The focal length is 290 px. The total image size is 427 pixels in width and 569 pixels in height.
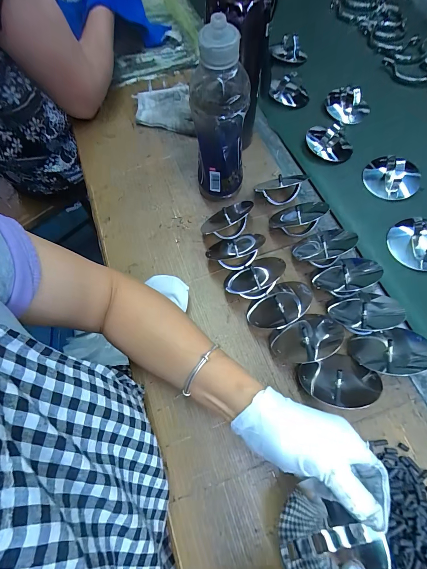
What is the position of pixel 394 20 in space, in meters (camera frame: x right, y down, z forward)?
(0.426, -0.621, 0.682)

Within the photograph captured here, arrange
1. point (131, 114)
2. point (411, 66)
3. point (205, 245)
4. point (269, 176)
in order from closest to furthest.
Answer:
point (205, 245)
point (269, 176)
point (131, 114)
point (411, 66)

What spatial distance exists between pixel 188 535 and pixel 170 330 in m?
0.209

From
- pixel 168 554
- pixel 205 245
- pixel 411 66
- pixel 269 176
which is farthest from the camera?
pixel 411 66

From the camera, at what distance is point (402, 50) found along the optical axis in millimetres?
652

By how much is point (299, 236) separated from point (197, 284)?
168 mm

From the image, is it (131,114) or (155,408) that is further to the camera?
(131,114)

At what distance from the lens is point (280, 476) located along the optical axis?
31.1 centimetres

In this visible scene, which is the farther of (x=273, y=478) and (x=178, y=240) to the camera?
(x=178, y=240)

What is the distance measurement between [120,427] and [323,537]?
175mm

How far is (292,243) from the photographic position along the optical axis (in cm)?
43.1

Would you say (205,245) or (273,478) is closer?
(273,478)

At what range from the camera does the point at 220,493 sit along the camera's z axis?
1.012ft

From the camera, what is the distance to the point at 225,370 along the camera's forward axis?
28.4 centimetres

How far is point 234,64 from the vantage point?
29.4 centimetres

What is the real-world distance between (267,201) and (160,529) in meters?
0.424

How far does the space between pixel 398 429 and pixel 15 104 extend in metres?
0.708

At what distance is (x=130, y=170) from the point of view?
1.670ft

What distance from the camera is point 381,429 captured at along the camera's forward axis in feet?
1.068

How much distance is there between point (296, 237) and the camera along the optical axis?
0.432 meters

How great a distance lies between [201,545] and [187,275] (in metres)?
0.303

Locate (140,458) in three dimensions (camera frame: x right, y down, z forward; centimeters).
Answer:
(-6.4, 15.2, 25.4)

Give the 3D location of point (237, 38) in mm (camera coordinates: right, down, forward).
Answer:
(24, -239, 281)
